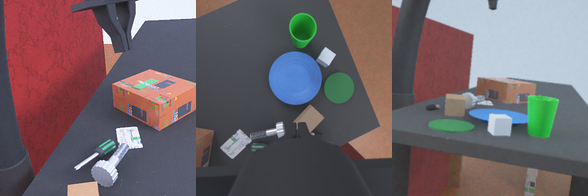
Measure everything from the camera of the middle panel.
The segment joining the cup at x=302, y=29 and the coaster at x=338, y=87 has a length of 0.207 m.
Straight-line distance, the card at x=235, y=144 to the cube at x=325, y=57: 0.382 m.
The scene depth at the cup at x=302, y=29 is 0.356 m.
For the cube at x=325, y=57 versus the card at x=235, y=144, closer to the camera is the cube.
The plug at x=317, y=134 has a depth from the camera of 0.389 m.
